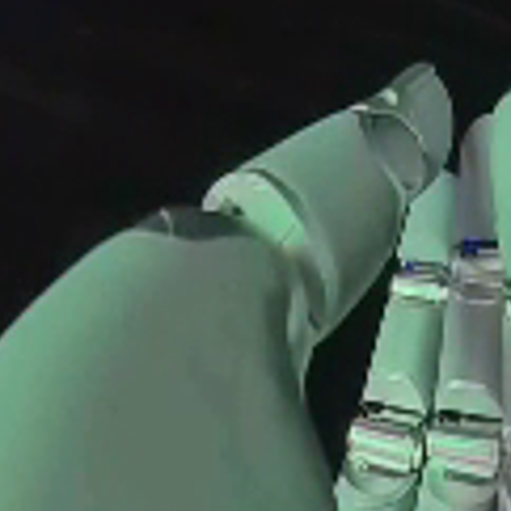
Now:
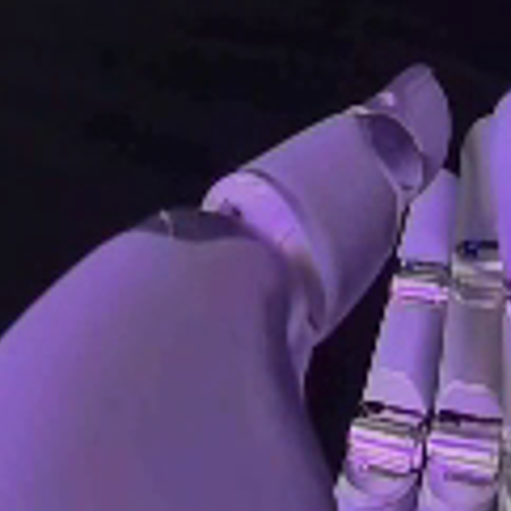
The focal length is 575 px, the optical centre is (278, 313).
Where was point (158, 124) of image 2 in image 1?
[150, 62]
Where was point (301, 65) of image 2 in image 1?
[294, 0]
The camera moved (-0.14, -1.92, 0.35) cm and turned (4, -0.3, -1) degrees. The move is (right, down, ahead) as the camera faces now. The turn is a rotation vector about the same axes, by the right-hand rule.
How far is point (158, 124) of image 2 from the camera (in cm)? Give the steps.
In image 1: (150, 62)
Lens distortion: too large to triangulate
Depth ≈ 80.5 cm
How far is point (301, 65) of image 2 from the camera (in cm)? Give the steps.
In image 1: (294, 0)
Lens distortion: too large to triangulate
Depth ≈ 82.5 cm
